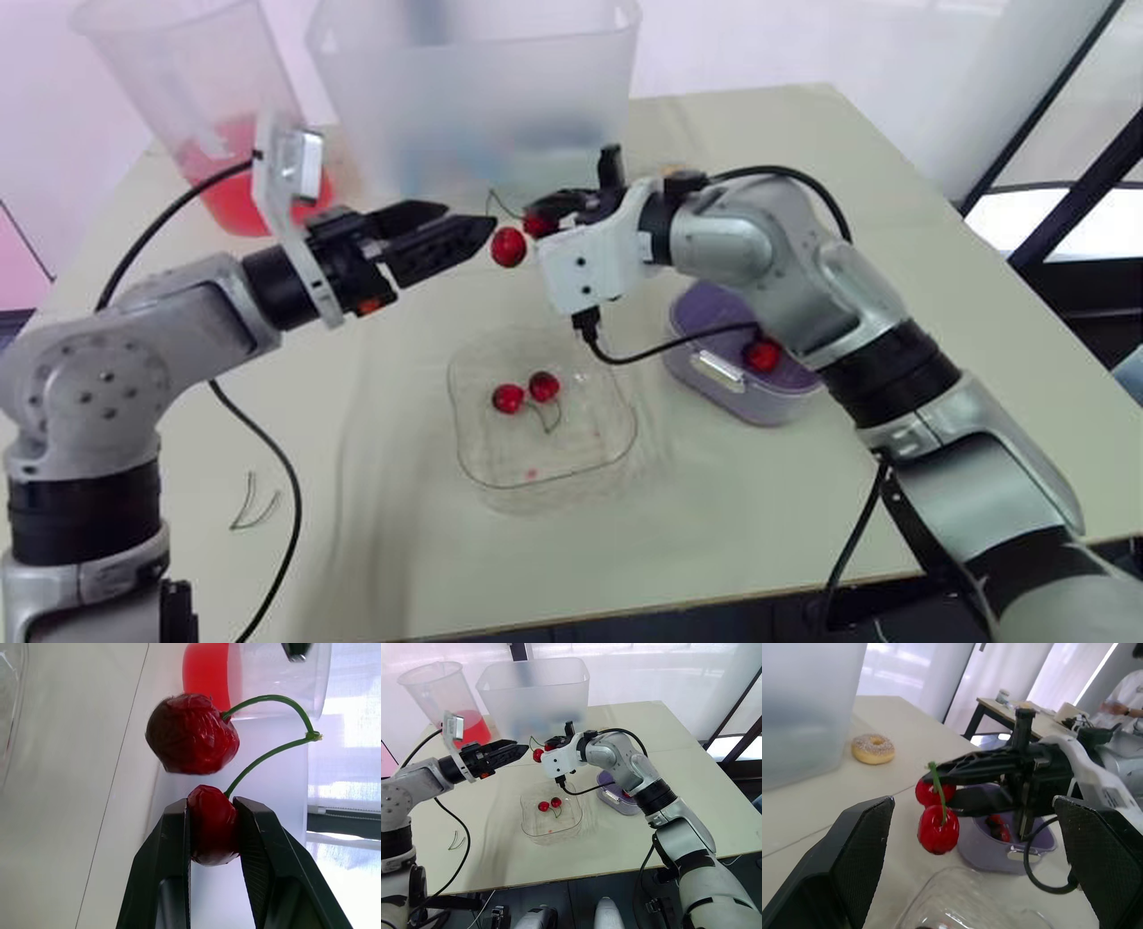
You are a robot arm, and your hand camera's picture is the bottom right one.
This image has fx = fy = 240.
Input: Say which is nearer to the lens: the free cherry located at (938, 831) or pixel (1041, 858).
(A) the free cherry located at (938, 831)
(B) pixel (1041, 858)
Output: (A) the free cherry located at (938, 831)
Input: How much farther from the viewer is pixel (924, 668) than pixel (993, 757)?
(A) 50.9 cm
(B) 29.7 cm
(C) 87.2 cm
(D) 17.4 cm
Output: (C) 87.2 cm
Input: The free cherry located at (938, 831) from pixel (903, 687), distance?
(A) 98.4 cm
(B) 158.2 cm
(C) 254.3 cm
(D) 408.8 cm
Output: (A) 98.4 cm
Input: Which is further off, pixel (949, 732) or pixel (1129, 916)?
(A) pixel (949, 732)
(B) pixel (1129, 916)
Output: (A) pixel (949, 732)
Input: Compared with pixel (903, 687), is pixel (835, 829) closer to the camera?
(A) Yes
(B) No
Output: (A) Yes
